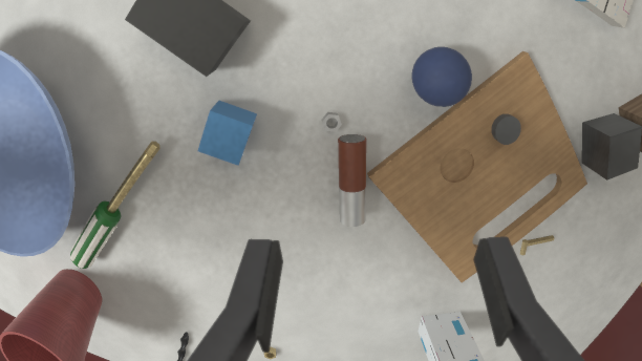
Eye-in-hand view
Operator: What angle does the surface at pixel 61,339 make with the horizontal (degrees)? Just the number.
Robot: 83
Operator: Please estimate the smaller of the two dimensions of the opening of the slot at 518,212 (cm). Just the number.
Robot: 2.7
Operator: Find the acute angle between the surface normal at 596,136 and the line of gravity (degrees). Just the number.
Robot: 90
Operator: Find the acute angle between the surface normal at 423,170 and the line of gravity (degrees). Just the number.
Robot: 0
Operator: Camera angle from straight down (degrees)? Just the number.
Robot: 25
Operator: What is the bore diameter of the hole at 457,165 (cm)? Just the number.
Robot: 3.0
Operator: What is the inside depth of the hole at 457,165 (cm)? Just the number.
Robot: 0.4
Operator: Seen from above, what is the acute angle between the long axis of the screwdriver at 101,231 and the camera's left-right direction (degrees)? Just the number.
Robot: 46
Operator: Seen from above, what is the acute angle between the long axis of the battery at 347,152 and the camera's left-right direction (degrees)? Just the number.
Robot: 88
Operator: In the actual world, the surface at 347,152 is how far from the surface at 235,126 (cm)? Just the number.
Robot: 8.2
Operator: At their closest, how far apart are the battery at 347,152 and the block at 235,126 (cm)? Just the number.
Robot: 6.2
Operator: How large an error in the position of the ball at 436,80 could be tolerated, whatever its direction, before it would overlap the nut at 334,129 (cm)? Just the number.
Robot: 5.8
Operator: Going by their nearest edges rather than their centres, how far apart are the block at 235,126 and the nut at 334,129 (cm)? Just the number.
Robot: 4.8
